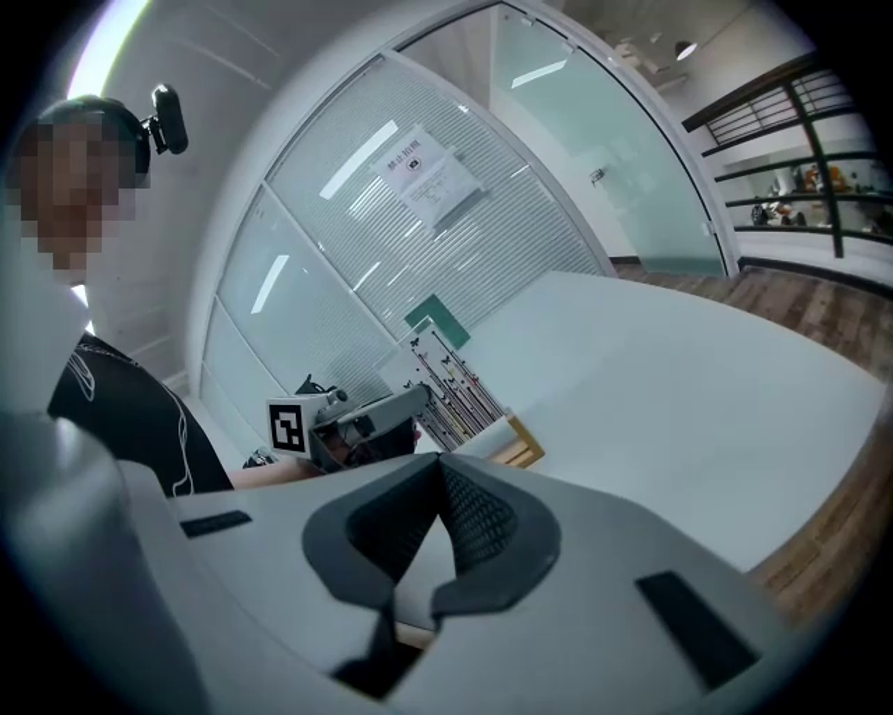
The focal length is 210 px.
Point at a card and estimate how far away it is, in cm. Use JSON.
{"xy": [454, 386], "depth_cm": 23.7}
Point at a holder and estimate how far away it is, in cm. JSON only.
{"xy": [519, 444], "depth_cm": 22.9}
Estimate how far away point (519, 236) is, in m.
0.877
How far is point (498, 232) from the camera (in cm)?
88.6
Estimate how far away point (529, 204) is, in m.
0.814
